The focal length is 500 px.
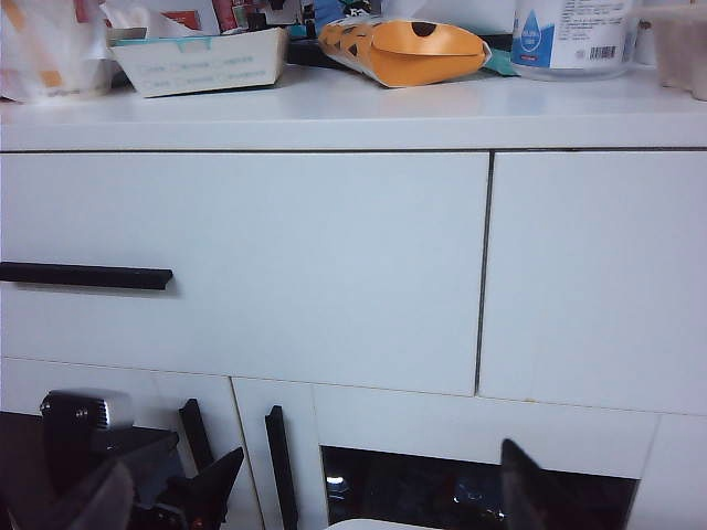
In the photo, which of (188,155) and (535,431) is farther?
(535,431)

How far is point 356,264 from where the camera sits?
0.340 meters

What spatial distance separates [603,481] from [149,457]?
1.234 ft

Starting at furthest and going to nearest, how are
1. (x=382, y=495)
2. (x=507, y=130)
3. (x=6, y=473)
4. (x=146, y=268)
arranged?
(x=6, y=473) > (x=382, y=495) > (x=146, y=268) > (x=507, y=130)

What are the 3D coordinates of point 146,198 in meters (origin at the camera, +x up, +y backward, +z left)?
(0.044, -0.341, 0.144)

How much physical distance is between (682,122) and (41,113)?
0.412 m

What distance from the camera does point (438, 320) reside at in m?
0.352

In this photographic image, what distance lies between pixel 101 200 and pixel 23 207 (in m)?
0.064

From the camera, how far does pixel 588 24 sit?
13.23 inches

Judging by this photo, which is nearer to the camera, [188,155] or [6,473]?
[188,155]

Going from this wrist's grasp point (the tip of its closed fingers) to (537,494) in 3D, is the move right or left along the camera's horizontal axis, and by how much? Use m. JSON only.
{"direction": "right", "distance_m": 0.037}

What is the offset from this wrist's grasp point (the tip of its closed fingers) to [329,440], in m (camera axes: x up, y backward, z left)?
(-0.115, -0.337, 0.017)

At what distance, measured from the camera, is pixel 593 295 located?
324 mm

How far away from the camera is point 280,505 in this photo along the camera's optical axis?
0.488 m

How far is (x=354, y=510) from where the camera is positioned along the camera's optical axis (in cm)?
48.0

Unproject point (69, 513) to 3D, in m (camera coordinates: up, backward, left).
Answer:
(-0.039, -0.077, 0.045)

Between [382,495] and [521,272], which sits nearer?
[521,272]

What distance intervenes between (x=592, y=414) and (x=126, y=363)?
0.373m

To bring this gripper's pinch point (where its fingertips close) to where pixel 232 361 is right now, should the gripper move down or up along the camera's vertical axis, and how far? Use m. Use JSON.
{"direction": "down", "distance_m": 0.042}

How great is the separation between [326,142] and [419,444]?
0.261 m

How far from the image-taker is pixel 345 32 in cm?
40.2

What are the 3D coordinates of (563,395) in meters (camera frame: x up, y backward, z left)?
(-0.097, -0.370, -0.150)

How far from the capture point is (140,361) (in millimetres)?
420

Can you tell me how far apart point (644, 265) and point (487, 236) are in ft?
0.314

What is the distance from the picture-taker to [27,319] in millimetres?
416

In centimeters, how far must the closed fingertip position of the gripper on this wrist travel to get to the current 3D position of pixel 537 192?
24.3

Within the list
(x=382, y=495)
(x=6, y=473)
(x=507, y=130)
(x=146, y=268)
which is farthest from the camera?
(x=6, y=473)
